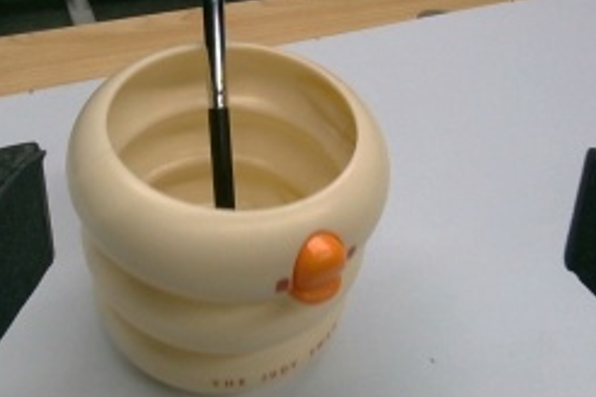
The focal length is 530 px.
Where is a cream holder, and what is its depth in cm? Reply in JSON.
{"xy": [228, 221], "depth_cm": 13.6}
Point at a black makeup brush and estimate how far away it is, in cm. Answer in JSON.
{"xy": [216, 83], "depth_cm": 18.6}
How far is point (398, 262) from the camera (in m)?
0.251
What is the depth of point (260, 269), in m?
0.138
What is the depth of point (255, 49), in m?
0.193
